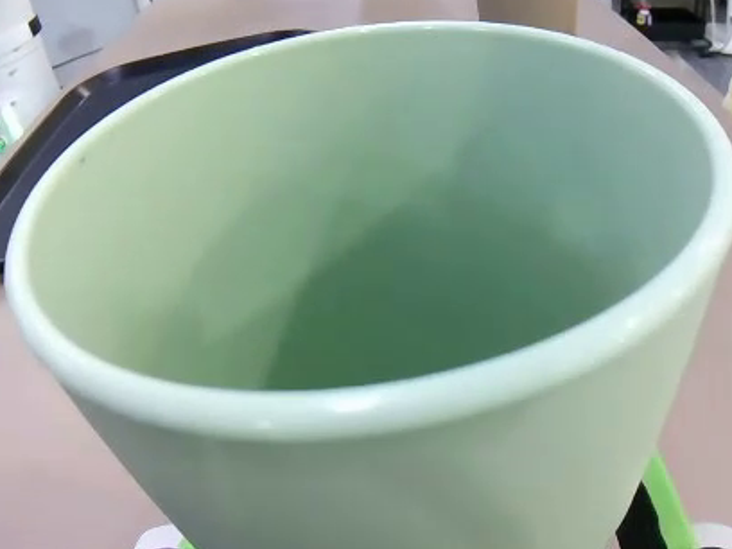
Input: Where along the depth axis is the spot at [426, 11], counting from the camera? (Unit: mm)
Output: 640 millimetres
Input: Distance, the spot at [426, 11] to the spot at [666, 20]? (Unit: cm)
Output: 267 centimetres
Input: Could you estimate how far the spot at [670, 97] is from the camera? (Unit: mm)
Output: 78 millimetres
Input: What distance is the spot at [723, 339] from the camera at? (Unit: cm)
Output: 24 centimetres
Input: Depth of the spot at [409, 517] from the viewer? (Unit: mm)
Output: 55 millimetres
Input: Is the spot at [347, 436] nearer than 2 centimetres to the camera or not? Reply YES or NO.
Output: NO
